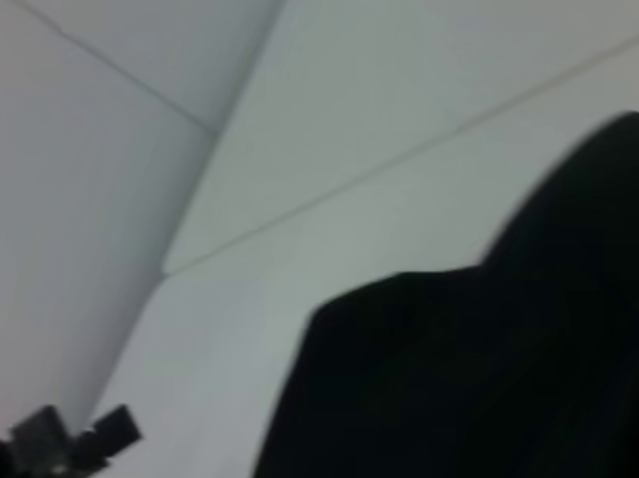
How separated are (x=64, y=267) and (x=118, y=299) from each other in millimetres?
61

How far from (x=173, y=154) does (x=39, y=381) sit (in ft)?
0.856

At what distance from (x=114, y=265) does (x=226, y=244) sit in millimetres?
183

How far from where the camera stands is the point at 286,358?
0.549m

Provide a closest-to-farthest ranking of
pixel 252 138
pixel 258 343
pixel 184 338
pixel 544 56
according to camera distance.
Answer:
pixel 544 56 → pixel 258 343 → pixel 184 338 → pixel 252 138

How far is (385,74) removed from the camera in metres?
0.664

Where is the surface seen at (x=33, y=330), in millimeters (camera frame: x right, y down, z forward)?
(-259, 83, 838)

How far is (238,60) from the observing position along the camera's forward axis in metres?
1.004

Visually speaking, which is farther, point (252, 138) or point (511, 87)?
point (252, 138)

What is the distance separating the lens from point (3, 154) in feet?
2.775

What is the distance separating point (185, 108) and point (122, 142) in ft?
0.272

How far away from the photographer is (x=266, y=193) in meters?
0.739

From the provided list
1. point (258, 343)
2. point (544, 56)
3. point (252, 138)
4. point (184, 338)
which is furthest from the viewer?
point (252, 138)

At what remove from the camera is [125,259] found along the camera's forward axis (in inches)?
35.31

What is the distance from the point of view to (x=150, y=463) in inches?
24.98

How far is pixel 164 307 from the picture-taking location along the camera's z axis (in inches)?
31.34

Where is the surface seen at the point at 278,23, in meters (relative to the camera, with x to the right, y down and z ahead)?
(-0.044, -0.235, 1.011)

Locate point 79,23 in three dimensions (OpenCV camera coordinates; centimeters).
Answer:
(-23.6, -21.2, 90.6)

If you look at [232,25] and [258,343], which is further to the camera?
[232,25]

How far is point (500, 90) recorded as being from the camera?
1.675 feet

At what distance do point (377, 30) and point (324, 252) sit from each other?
0.760ft

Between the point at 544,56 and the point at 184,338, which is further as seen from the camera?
the point at 184,338

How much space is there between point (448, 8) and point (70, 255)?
431 mm
